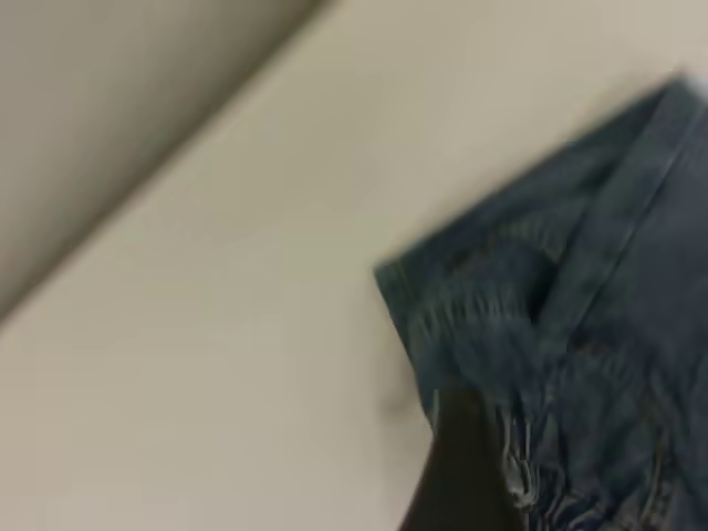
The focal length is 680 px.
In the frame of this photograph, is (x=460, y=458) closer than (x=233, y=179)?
Yes

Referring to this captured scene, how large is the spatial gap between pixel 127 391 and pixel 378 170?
21.1 cm

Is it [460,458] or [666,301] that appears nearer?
[460,458]

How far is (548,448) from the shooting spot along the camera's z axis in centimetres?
35.0

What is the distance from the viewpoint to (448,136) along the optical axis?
40.3 centimetres

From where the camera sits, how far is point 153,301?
43.7cm

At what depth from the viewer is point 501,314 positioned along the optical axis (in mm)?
369

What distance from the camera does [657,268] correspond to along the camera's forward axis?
351 millimetres

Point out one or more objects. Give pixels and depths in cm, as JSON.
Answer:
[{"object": "pants", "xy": [597, 320], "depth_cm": 35.6}]

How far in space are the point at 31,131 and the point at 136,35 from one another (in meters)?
0.083

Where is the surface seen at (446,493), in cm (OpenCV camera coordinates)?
(1.1, 2.9, 8.8)

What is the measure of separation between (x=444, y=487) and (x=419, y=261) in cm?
30.8

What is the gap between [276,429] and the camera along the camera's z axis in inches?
16.00

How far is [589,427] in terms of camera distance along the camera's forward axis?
34.7cm

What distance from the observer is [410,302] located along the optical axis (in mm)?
392

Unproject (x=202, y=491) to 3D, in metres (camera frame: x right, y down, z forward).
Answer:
(-0.095, 0.132, 0.411)

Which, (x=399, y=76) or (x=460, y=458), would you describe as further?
(x=399, y=76)

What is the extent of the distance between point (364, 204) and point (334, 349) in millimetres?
90
